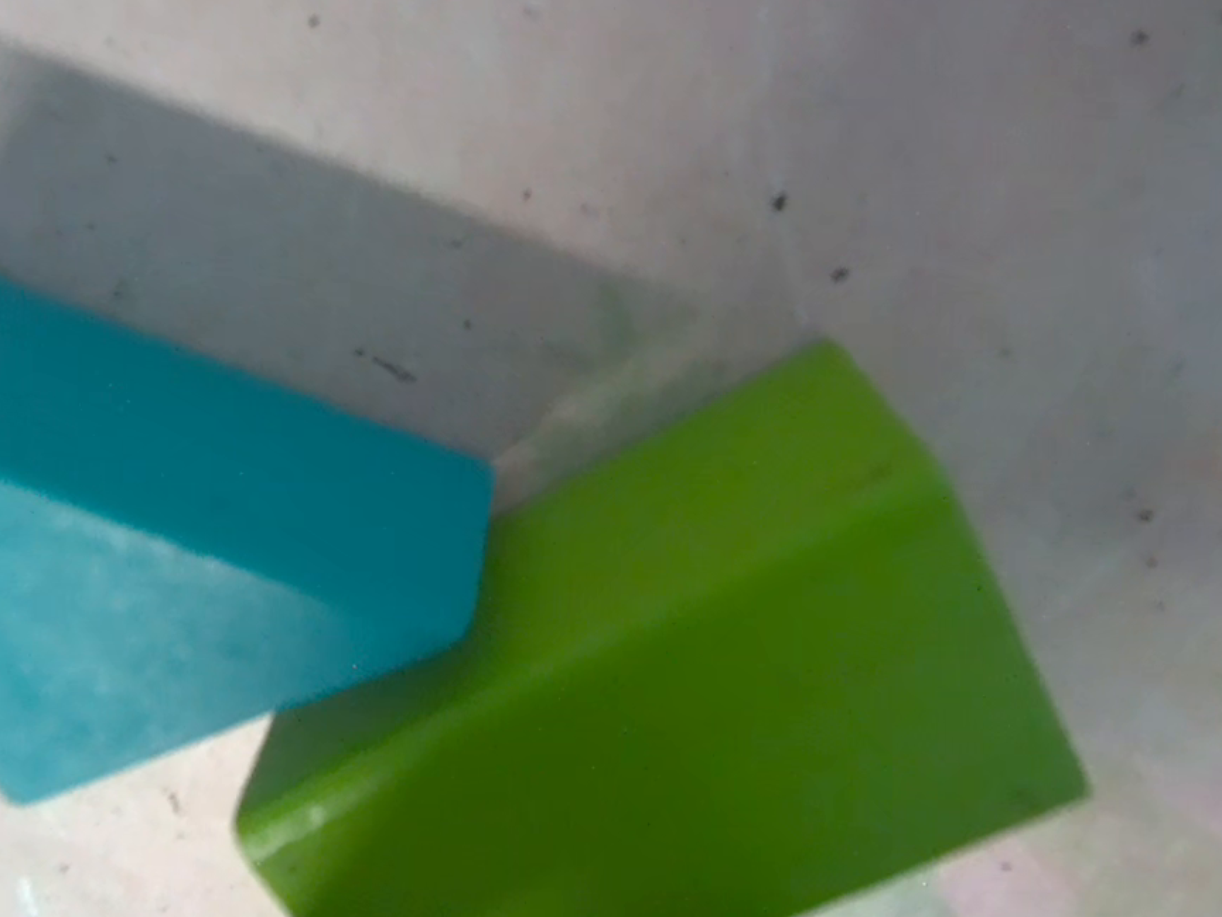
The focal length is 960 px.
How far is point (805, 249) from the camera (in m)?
0.090
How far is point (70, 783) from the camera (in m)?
0.076
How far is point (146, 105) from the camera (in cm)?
8.8
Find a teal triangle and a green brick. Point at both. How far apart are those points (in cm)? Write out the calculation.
Teal triangle: at (99, 529), depth: about 6.9 cm
Green brick: at (658, 706), depth: about 6.9 cm
Gap across the image: about 4.2 cm
Depth gap = 6.9 - 6.9 = 0.0 cm
Total distance = sqrt(gap across the image^2 + depth gap^2) = sqrt(4.2^2 + 0.0^2) = 4.2 cm
